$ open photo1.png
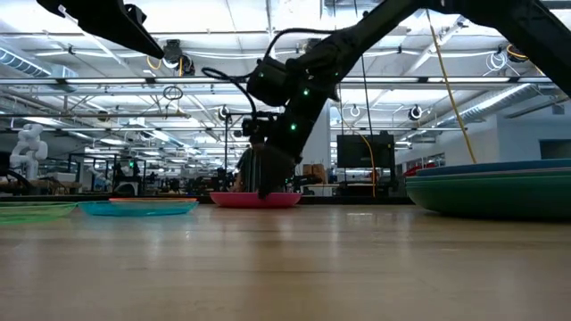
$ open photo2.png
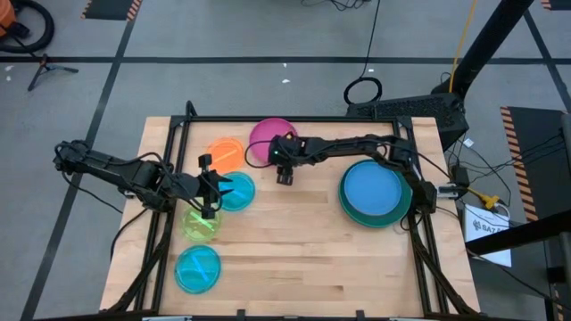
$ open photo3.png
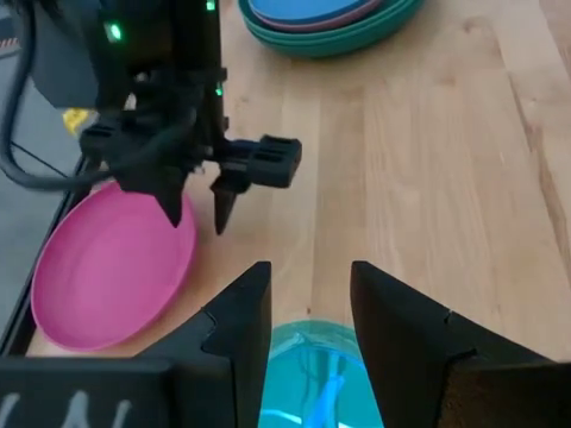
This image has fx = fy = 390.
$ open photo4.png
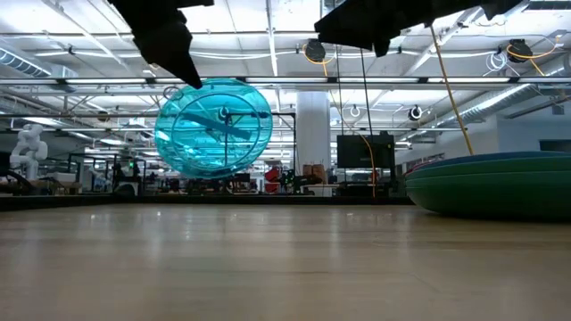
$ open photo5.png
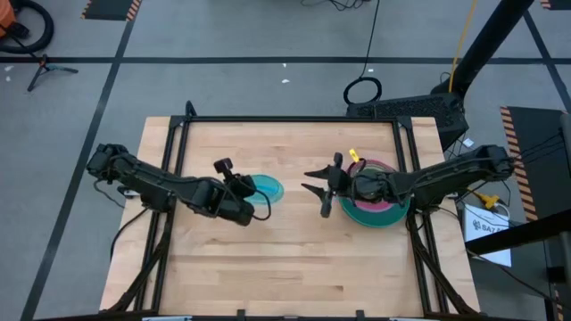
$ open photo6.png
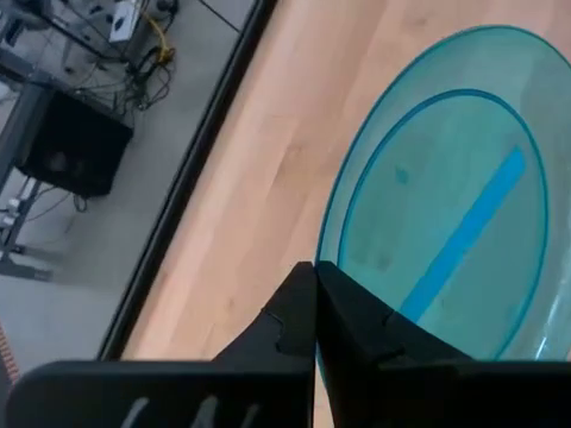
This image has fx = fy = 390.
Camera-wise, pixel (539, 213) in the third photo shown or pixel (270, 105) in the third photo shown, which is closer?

pixel (539, 213) in the third photo shown

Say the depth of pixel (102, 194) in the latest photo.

2322 millimeters

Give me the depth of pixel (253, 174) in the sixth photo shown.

397 millimeters

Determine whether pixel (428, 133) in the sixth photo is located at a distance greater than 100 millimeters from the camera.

yes

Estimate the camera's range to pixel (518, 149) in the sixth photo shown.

158 millimeters

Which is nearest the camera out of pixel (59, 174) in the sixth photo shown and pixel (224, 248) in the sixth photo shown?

pixel (224, 248) in the sixth photo shown

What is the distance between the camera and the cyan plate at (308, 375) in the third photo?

291 millimeters

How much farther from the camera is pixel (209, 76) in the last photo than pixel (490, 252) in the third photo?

1849 millimeters

